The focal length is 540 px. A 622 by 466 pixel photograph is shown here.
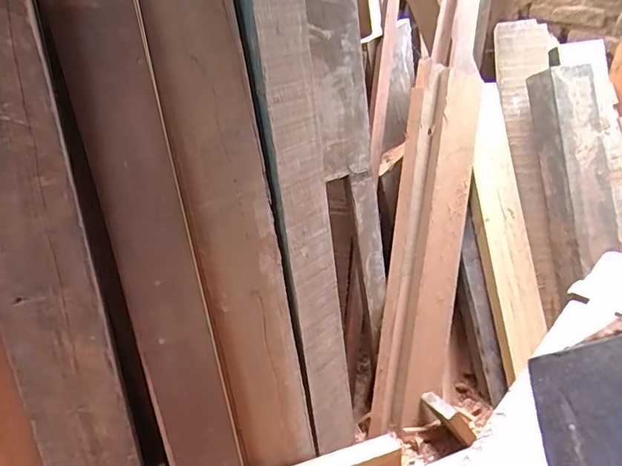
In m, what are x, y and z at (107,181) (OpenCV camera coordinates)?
(-0.265, -0.067, 0.698)

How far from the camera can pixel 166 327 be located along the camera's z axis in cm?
79.8

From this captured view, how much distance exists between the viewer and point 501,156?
3.984 feet

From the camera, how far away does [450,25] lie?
1245 mm

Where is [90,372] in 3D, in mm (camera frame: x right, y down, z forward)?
(-310, 195, 751)

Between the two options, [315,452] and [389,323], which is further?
[389,323]

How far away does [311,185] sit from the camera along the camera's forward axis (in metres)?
0.888

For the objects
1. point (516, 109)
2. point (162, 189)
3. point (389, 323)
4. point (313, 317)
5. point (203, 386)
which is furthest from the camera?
point (516, 109)

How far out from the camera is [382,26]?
43.68 inches

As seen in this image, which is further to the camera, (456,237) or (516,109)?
(516,109)

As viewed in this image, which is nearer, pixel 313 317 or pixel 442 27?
pixel 313 317

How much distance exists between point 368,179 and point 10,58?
62.5 centimetres

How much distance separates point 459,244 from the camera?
1166mm

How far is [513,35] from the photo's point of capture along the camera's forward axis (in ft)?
4.238

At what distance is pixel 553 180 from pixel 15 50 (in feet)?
3.492

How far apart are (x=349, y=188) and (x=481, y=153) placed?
36.9cm

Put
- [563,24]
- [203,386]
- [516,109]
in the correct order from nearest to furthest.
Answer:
[203,386] < [516,109] < [563,24]

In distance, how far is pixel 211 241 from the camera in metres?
0.813

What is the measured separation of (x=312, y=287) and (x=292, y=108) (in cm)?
30.7

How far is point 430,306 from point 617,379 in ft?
3.282

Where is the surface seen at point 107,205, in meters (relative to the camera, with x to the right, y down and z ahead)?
(-0.271, -0.036, 0.714)

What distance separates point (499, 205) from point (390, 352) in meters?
0.416

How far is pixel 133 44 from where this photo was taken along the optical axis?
0.675m
